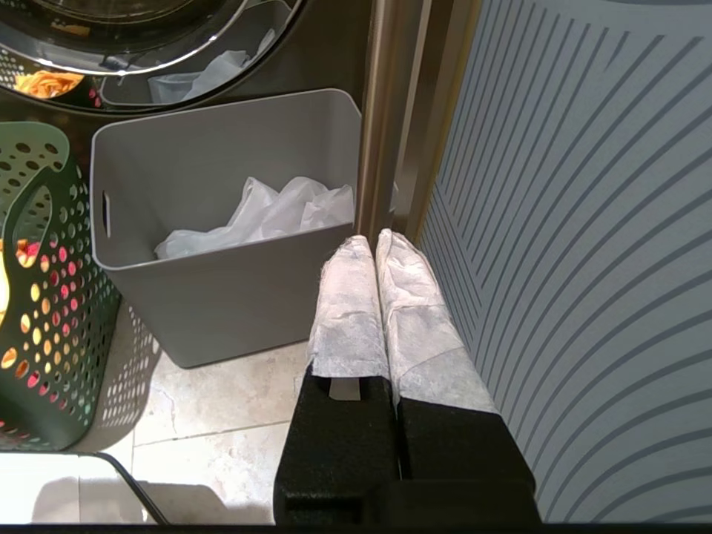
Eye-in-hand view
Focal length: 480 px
the ribbed grey panel at (636, 223) to pixel (46, 376) straight line: 61.3 centimetres
the ribbed grey panel at (636, 223) depth (from camera): 18.9 centimetres
pixel (51, 159) camera distance: 66.0 centimetres
distance camera to pixel (123, 394): 72.3 centimetres
distance between pixel (103, 263) and pixel (51, 159): 24.8 centimetres
